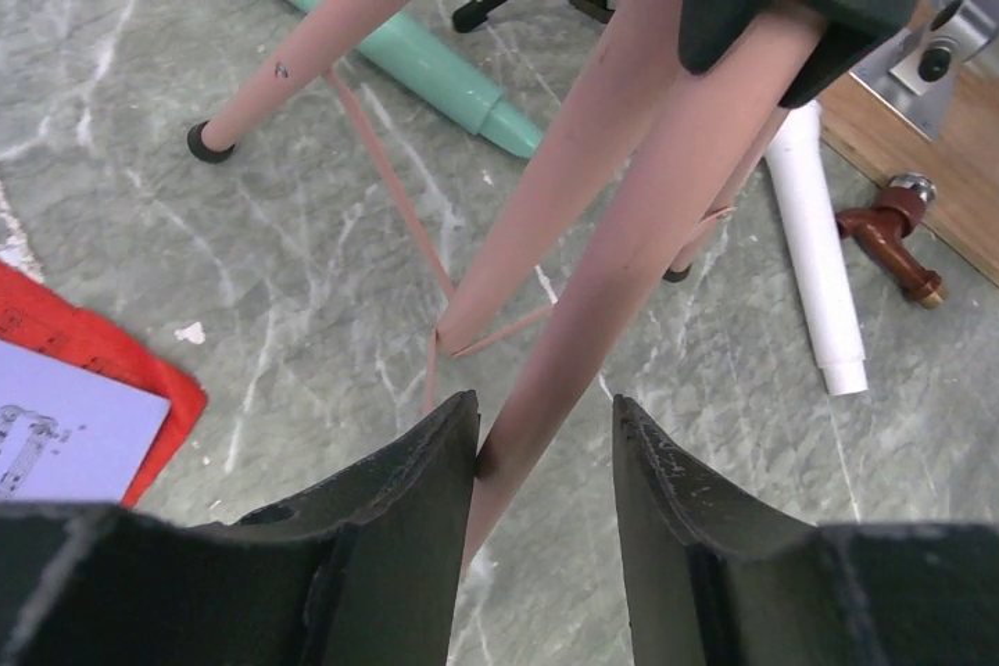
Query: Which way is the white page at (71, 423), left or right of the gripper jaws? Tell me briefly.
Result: My answer: left.
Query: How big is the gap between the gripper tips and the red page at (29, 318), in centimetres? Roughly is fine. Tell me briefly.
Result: approx 27 cm
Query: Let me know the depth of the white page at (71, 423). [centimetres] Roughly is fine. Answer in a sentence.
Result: It's about 26 cm away.
